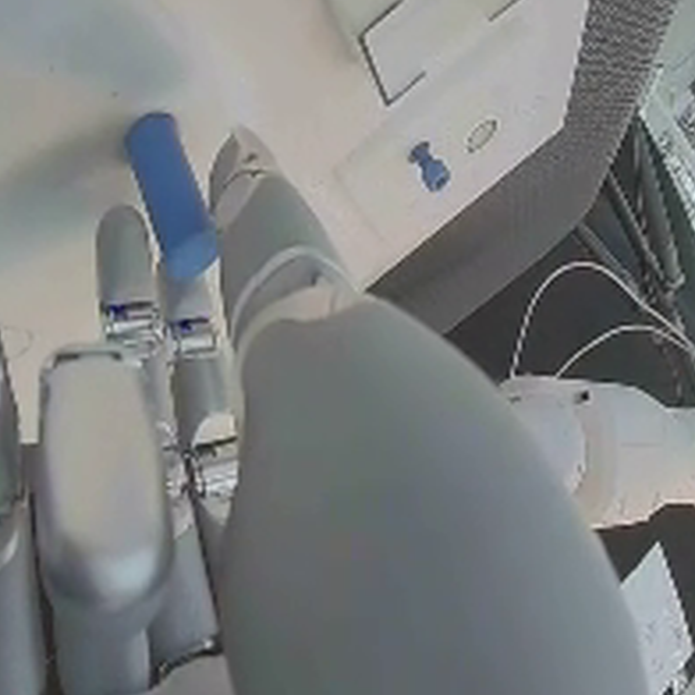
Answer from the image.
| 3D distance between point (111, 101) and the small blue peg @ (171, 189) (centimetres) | 3.2 |
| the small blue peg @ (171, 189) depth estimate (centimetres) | 12.4 |
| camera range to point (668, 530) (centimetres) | 102.9 |
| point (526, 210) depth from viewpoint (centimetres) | 45.5 |
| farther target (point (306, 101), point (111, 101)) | point (306, 101) |
